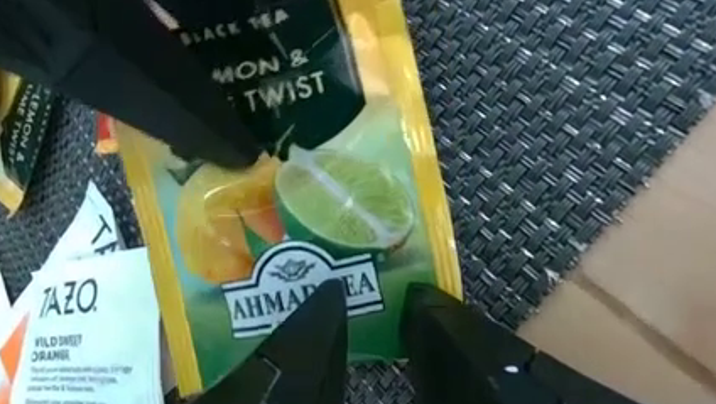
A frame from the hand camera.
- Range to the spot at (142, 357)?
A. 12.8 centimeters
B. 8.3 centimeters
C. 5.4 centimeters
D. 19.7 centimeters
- A
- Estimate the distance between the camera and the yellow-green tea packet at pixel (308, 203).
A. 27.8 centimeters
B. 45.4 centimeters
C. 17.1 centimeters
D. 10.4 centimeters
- D
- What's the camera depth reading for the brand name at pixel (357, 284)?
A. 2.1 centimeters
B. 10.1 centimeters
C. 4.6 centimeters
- B
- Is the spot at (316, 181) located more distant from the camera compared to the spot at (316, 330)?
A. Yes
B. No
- A
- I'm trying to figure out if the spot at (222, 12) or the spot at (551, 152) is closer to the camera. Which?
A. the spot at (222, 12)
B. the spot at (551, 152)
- B
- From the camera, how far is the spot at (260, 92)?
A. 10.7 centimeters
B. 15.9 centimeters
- A
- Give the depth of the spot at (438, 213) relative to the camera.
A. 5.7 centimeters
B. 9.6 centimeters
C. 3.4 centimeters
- B
